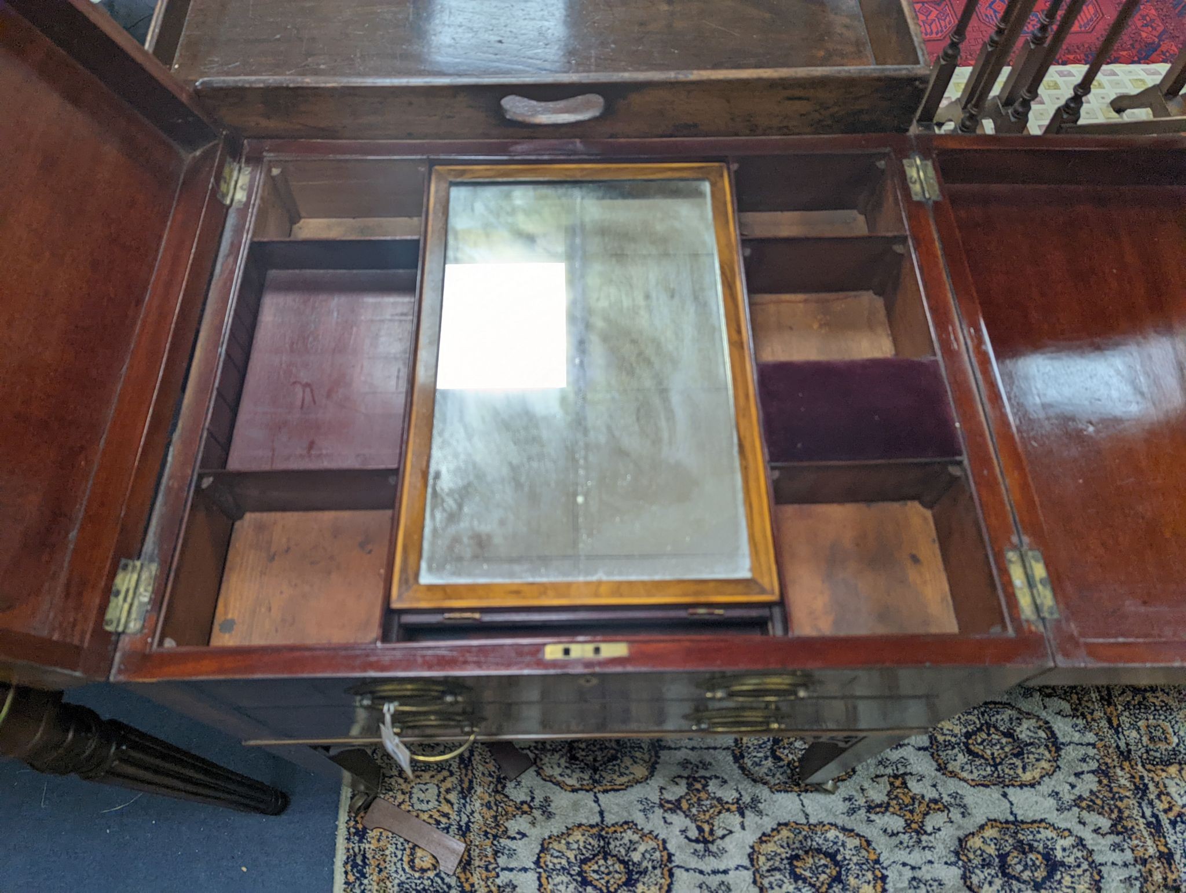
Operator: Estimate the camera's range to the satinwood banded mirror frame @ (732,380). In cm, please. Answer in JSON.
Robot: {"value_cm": 73.7}
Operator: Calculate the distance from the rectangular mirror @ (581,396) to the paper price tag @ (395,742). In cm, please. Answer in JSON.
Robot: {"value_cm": 30.3}
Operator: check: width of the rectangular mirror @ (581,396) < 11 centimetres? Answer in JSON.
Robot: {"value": false}
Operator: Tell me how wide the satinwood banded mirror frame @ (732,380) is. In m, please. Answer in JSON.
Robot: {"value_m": 0.269}
